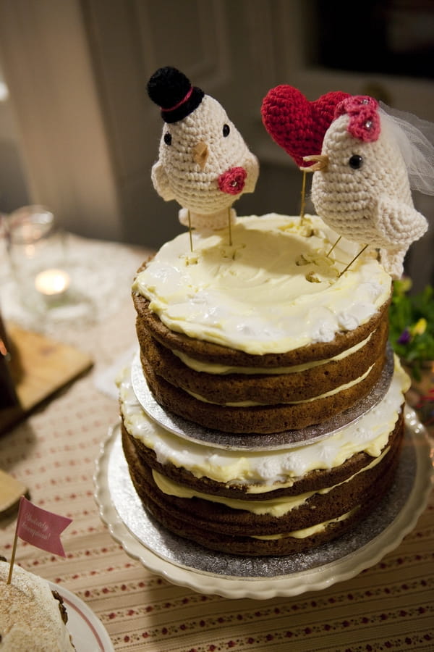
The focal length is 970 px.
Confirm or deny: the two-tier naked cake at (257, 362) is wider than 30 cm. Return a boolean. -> false
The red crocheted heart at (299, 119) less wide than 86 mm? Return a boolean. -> true
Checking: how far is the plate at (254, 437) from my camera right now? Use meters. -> Roughly 0.740 m.
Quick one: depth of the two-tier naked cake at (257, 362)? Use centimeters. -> 70.8 cm or so.
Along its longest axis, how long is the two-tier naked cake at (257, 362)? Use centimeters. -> Probably 38.5 cm.
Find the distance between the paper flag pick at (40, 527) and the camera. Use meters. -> Around 0.741 m.
